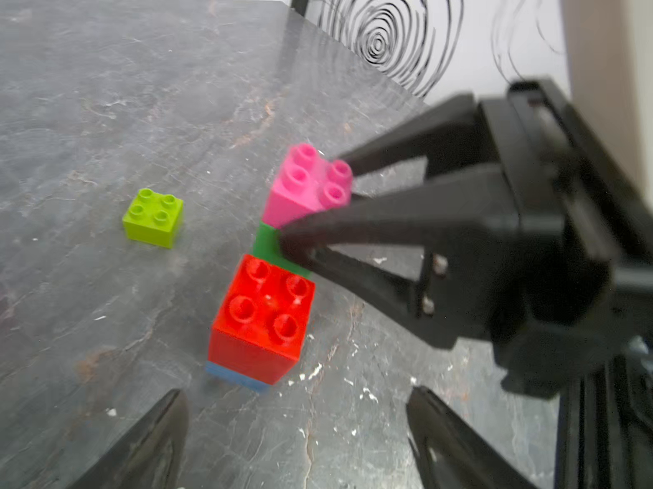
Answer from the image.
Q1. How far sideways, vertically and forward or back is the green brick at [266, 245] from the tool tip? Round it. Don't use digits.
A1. left one centimetre, up three centimetres, forward five centimetres

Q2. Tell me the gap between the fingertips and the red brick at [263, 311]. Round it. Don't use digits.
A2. three centimetres

